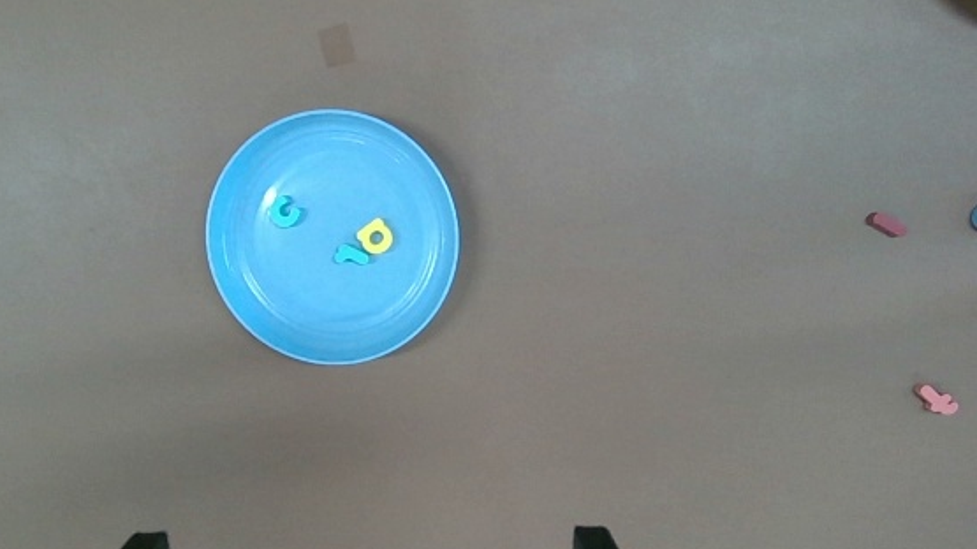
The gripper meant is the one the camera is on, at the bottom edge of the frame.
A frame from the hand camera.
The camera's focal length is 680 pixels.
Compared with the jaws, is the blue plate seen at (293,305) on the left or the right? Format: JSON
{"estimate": "left"}
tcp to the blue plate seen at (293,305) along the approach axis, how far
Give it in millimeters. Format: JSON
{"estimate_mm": 393}
